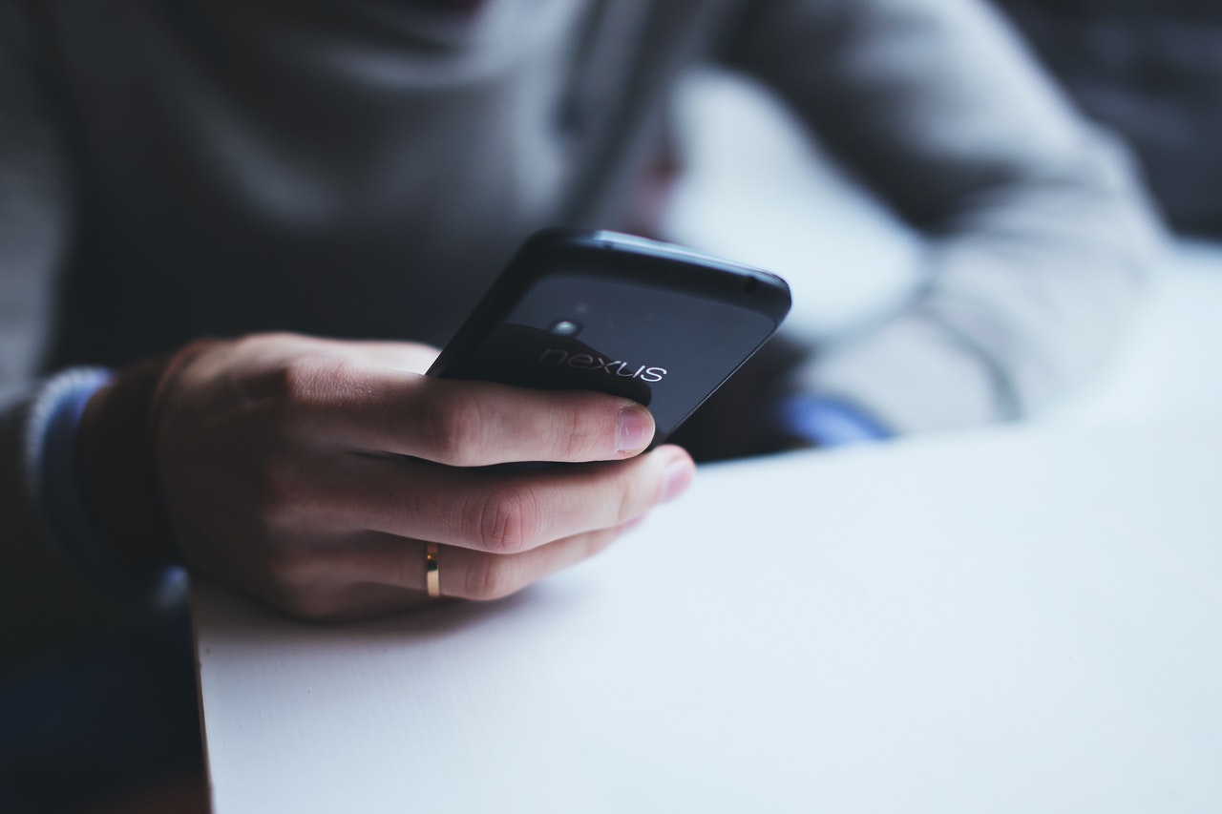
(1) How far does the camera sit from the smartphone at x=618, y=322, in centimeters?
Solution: 28cm
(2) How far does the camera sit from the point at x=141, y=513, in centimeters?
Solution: 37cm
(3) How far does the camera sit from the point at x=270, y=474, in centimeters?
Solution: 31cm
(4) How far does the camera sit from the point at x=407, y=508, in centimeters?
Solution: 31cm
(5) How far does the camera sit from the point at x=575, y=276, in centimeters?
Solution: 26cm
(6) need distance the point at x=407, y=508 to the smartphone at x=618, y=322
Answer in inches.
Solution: 3in
